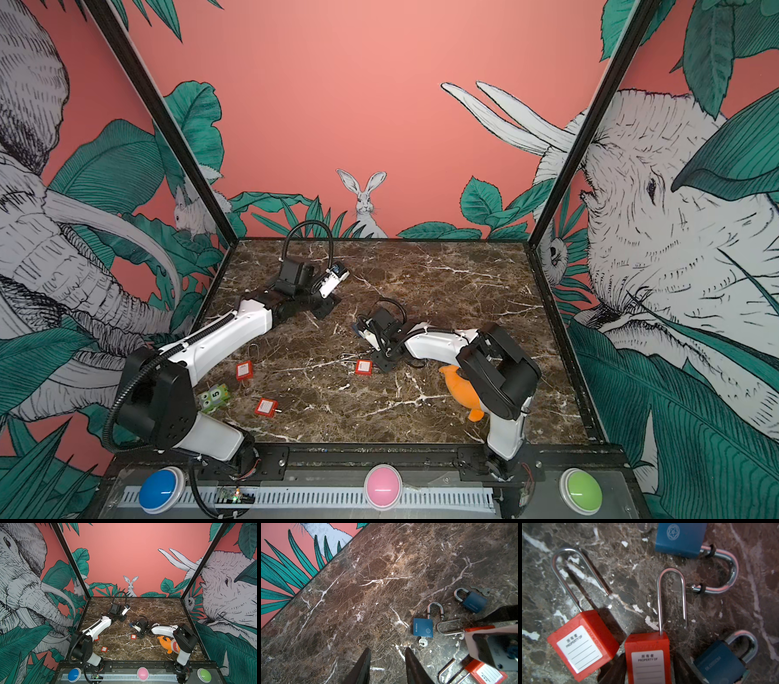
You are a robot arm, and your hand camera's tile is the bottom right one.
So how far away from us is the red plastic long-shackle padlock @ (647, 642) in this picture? 7.6 centimeters.
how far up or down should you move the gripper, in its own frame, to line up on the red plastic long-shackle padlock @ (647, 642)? 2.7 centimeters up.
